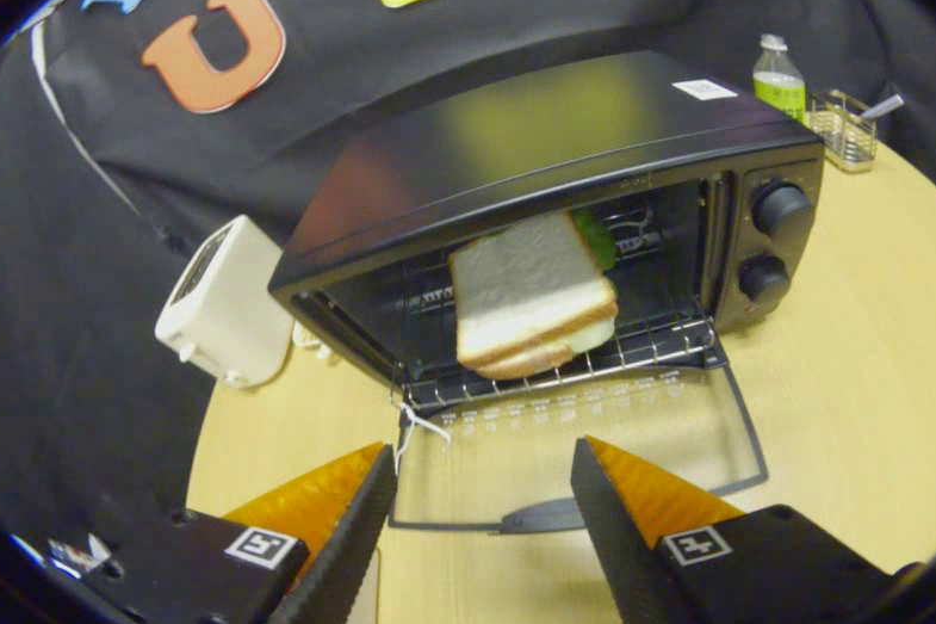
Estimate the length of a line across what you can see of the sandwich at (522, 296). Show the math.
Actual size ≈ 9.7 cm
Edge pixels: (456, 303), (614, 288)
Apparent size = √((614 - 456)² + (303 - 288)²) = 159 px
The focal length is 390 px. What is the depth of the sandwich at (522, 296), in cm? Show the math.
Depth = focal length · actual size / apparent size = 390 · 9.7 / 159 = 23.8 cm
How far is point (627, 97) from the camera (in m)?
0.217
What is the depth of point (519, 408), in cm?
32.3
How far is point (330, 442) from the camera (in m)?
0.361
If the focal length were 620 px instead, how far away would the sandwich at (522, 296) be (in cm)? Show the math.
Depth = focal length · actual size / apparent size = 620 · 9.7 / 159 = 37.8 cm
